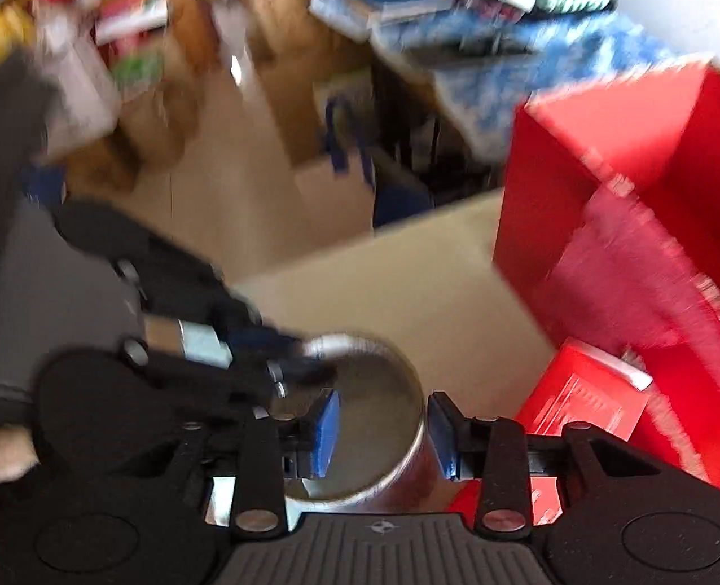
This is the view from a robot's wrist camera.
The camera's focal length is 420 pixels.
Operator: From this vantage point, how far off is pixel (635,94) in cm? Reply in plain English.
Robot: Relative to the camera, pixel (635,94) sits at a depth of 18.8 cm.
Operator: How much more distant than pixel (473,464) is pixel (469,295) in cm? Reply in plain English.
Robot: Pixel (469,295) is farther from the camera than pixel (473,464) by 17.8 cm.
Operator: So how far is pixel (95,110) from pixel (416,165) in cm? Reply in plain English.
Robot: Going straight from pixel (95,110) to pixel (416,165) covers 136.1 cm.
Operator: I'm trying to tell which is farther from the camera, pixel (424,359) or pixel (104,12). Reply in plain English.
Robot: Measured from the camera, the farther of pixel (424,359) and pixel (104,12) is pixel (104,12).
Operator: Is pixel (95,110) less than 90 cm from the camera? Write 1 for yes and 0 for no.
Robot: 0
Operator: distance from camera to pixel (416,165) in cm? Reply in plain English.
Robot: The range from the camera to pixel (416,165) is 112.6 cm.
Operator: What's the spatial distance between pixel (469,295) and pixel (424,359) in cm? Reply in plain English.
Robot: The direct distance between pixel (469,295) and pixel (424,359) works out to 5.2 cm.
